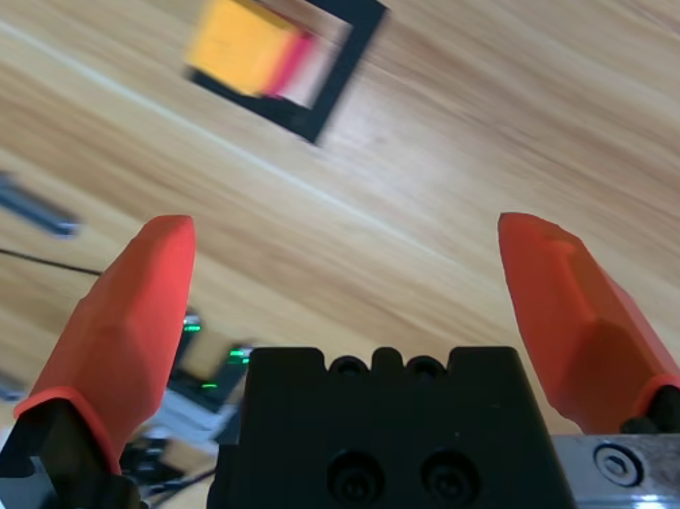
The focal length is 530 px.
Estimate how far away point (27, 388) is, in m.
0.482
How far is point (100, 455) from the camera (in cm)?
8.7
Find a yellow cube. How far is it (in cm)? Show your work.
Location: (241, 43)
Edges: (200, 20), (279, 64)
Apparent size = sqrt((279 - 200)**2 + (64 - 20)**2) = 90 px
Actual size ~ 4.6 cm
Distance from the camera = focal length * actual size / apparent size = 530 * 4.6 / 90 = 27.1 cm
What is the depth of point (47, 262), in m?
0.429
